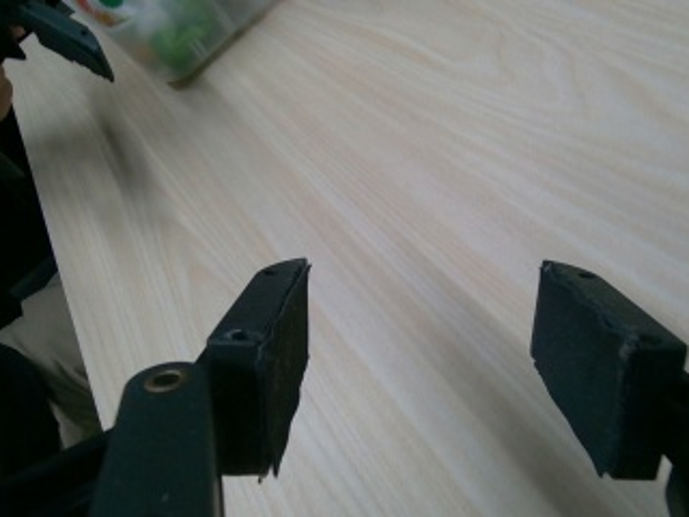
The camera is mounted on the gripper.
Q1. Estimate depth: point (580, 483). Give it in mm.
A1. 122 mm

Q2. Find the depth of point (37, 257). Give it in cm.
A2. 117.9 cm

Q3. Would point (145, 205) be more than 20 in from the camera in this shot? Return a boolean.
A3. false

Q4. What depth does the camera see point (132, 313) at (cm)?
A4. 23.7 cm

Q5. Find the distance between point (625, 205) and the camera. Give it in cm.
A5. 15.1 cm

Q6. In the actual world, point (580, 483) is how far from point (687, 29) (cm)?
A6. 17.3 cm

